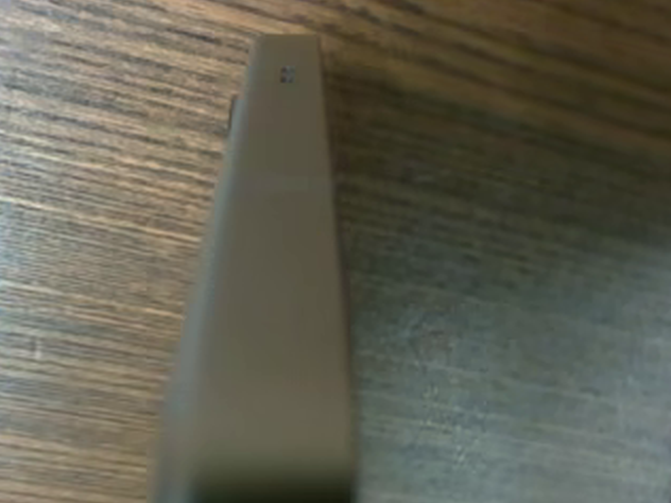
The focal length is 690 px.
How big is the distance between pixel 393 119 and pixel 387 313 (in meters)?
0.03

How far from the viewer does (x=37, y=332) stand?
0.11 m

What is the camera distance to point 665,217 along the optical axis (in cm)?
11.3

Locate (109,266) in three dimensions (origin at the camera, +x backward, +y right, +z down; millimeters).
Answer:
(-106, -36, 2)

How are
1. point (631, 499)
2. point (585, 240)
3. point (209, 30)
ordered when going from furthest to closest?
point (631, 499) > point (585, 240) > point (209, 30)

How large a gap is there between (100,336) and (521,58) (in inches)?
3.07

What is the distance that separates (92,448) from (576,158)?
0.321 ft

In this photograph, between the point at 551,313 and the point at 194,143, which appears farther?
the point at 551,313

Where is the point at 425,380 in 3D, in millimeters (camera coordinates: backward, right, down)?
(-125, 16, 23)

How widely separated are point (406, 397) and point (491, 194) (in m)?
0.04

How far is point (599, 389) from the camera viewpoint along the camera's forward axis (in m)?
0.13

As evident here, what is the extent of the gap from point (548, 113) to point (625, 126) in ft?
0.04

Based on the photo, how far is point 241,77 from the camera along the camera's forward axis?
9.4cm

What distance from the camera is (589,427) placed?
13.6cm

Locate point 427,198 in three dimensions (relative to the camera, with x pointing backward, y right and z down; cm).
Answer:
(-10.7, 1.4, -0.8)

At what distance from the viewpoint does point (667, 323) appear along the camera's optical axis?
0.12 meters

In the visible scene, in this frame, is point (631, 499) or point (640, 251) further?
point (631, 499)

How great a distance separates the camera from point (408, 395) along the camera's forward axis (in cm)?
12.7

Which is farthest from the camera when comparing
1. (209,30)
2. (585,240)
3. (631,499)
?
(631,499)

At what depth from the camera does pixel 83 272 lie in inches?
4.19

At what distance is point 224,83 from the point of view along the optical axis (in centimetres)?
9.5

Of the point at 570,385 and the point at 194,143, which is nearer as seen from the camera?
the point at 194,143

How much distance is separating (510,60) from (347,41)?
2.3 centimetres
